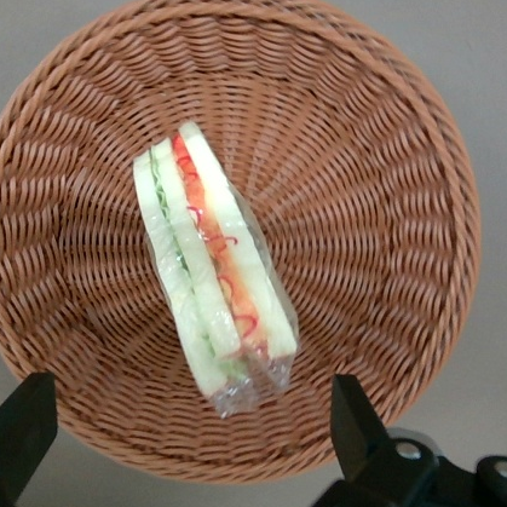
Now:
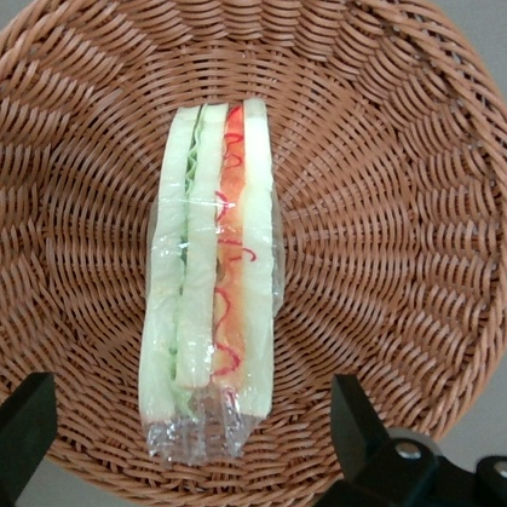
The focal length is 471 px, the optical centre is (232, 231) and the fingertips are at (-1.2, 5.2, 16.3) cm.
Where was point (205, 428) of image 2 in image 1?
[254, 382]
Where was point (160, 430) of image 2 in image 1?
[221, 396]
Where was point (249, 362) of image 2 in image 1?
[264, 317]
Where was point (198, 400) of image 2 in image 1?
[240, 362]
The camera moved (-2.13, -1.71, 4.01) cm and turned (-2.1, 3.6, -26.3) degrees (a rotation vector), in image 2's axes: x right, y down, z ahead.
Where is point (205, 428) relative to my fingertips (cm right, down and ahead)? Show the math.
Same point in image 1: (254, 382)
Lens distortion: small
Corrected for the turn = (254, 382) rotated by (2.1, -3.6, 26.3) degrees = (161, 352)
Disparity in y = 352 - 428 = -76 px
Pixels from centre = 352 - 231 = 121 px
Depth = (focal length * move down - pixels from centre * move ahead) / disparity = (471 * (-1.71) - 121 * 4.01) / (-76) = (-805.41 - 485.21) / (-76) = -1290.62 / (-76) = 17.0 cm
Right of the camera = (x - centre x) * depth / focal length = (205 - 232) * 17.0 / 471 = -1.0 cm
Down from the camera = (y - centre y) * depth / focal length = (428 - 231) * 17.0 / 471 = 7.1 cm
Offset = (right, down, depth) - fingertips = (-1.0, 7.1, 17.0) - (-1.2, 5.2, 16.3) = (0.2, 1.9, 0.7) cm
Would closing now pinch that exact spot? no
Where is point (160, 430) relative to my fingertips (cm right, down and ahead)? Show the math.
Same point in image 1: (221, 396)
Lens distortion: small
Corrected for the turn = (221, 396) rotated by (2.1, -3.6, 26.3) degrees = (125, 350)
Disparity in y = 350 - 430 = -80 px
Pixels from centre = 350 - 231 = 119 px
Depth = (focal length * move down - pixels from centre * move ahead) / disparity = (471 * (-1.71) - 119 * 4.01) / (-80) = (-805.41 - 477.19) / (-80) = -1282.6 / (-80) = 16.0 cm
Right of the camera = (x - centre x) * depth / focal length = (160 - 232) * 16.0 / 471 = -2.4 cm
Down from the camera = (y - centre y) * depth / focal length = (430 - 231) * 16.0 / 471 = 6.8 cm
Offset = (right, down, depth) - fingertips = (-2.4, 6.8, 16.0) - (-1.2, 5.2, 16.3) = (-1.2, 1.6, -0.3) cm
Would closing now pinch that exact spot? maybe
